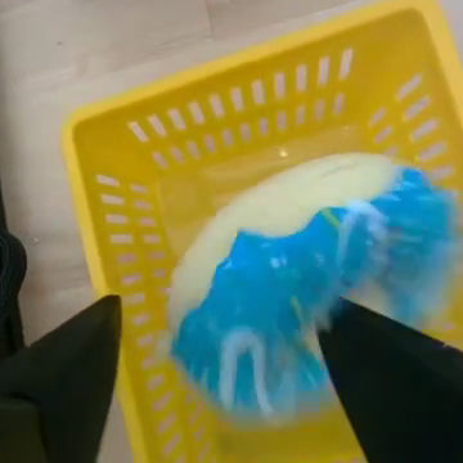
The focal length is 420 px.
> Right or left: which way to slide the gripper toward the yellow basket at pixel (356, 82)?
right
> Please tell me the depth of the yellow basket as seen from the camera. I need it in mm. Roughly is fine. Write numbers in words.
one hundred forty-six millimetres
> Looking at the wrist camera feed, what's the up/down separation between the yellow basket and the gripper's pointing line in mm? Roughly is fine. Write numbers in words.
up: fifty-six millimetres
